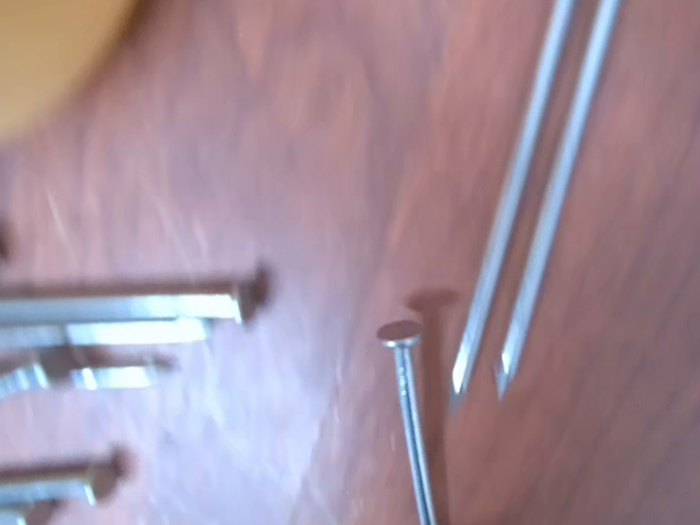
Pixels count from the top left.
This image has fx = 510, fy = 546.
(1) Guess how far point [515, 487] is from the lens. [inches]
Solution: 3.3in
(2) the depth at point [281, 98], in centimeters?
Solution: 8.1cm
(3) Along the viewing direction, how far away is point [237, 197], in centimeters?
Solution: 8.5cm
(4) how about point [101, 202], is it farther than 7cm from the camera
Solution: Yes
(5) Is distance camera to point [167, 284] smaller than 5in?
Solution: Yes
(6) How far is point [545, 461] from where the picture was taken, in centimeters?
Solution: 8.1cm
